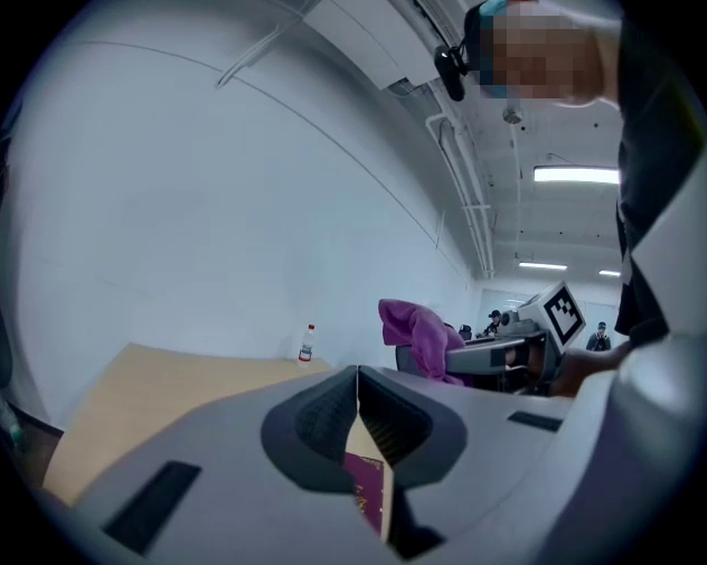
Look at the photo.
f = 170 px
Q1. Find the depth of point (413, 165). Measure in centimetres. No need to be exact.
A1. About 168 cm.

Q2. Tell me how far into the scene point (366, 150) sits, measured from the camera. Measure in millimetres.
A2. About 1177 mm.

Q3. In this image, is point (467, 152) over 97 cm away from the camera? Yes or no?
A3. Yes.

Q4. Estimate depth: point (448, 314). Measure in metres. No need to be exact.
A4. About 2.75 m.

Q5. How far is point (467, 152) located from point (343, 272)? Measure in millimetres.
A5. About 1701 mm.

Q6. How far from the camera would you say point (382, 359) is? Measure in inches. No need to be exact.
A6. About 59 in.

